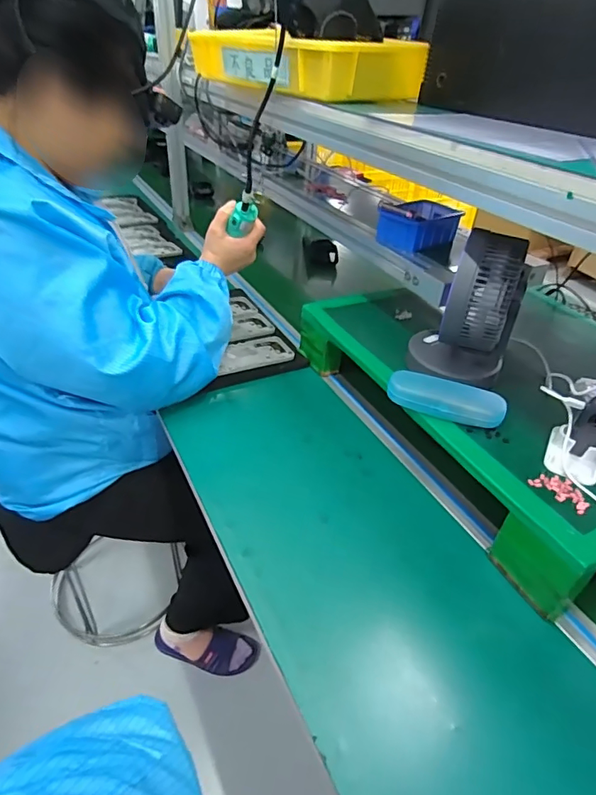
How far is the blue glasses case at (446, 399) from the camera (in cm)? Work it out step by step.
Endpoints: (387, 383), (505, 416)
Real size ≈ 16.6 cm
Apparent size = sqrt((505 - 387)^2 + (416 - 383)^2) = 123 px
Focal length ≈ 470 px
Distance from the camera = focal length * real size / apparent size = 470 * 16.6 / 123 = 63.4 cm
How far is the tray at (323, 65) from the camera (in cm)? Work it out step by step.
Endpoints: (191, 53), (424, 74)
Real size ≈ 42.5 cm
Apparent size = sqrt((424 - 191)^2 + (74 - 53)^2) = 234 px
Distance from the camera = focal length * real size / apparent size = 470 * 42.5 / 234 = 85.4 cm
